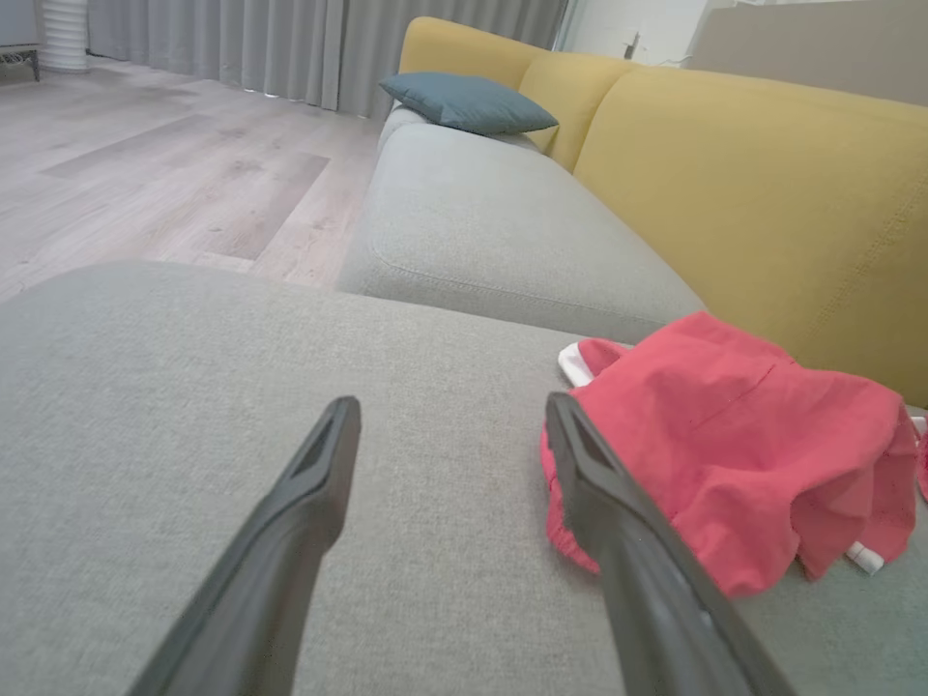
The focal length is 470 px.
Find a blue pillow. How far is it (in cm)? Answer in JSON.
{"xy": [464, 102], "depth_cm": 150.8}
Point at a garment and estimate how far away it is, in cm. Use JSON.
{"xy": [765, 446], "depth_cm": 23.3}
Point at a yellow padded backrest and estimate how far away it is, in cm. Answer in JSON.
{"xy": [855, 216], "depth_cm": 57.0}
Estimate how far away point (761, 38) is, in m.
1.220
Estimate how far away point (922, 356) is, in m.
0.628
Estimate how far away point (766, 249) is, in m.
0.694
